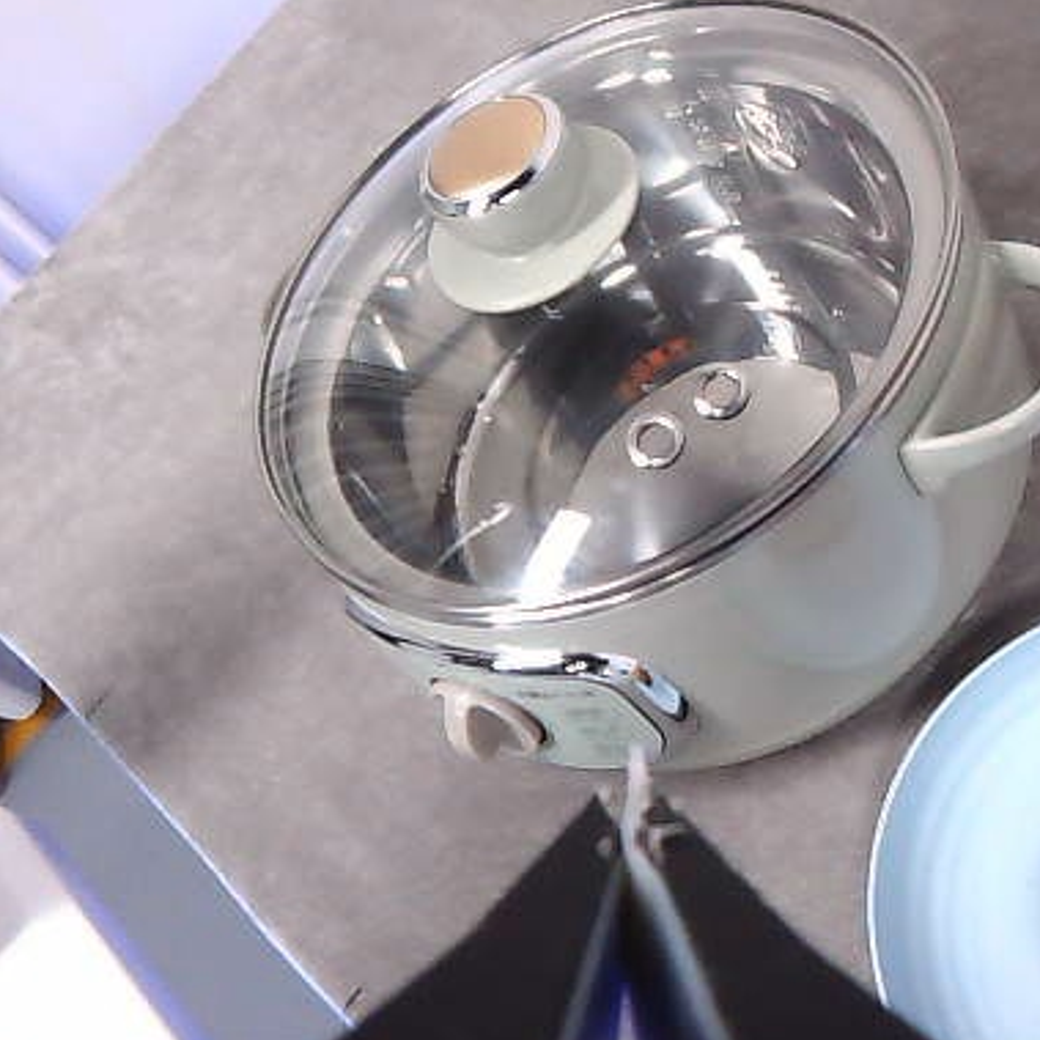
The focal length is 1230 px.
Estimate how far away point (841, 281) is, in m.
0.45
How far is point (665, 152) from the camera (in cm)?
45.6
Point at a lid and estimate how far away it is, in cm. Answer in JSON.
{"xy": [624, 292], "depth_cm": 48.7}
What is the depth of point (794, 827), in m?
0.42
